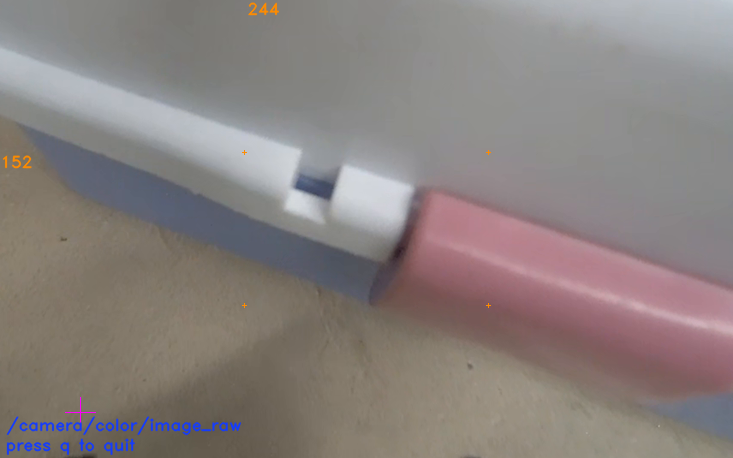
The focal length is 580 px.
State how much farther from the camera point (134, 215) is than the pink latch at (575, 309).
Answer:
7.4 centimetres.
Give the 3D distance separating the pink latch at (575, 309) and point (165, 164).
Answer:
6.6 centimetres.
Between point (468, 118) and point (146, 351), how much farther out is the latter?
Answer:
8.3 centimetres.
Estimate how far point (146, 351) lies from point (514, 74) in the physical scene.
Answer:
12.8 centimetres.
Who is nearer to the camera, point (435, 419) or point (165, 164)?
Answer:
Point (165, 164).
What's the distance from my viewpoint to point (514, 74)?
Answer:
6.4 centimetres.
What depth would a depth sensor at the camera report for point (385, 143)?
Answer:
8.0 centimetres.
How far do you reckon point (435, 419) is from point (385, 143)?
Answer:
10.1 centimetres.
